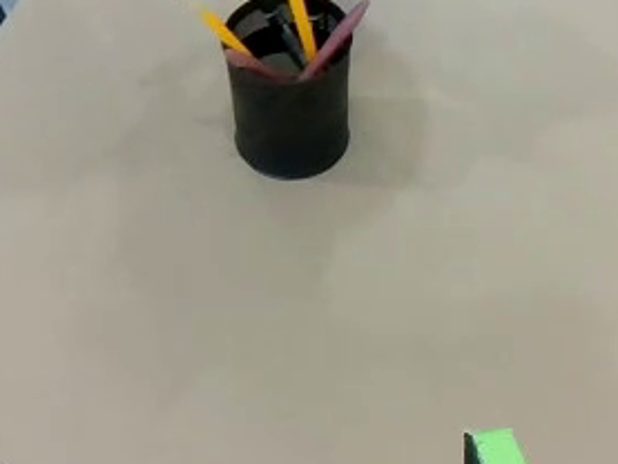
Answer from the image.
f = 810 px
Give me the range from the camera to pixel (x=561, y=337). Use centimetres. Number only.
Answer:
49.8
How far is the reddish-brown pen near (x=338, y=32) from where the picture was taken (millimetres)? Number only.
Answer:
484
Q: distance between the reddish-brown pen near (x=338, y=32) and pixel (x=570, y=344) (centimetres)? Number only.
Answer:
24.3
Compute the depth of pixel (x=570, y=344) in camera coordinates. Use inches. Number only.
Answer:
19.5
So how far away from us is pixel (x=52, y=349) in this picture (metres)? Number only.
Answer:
0.495
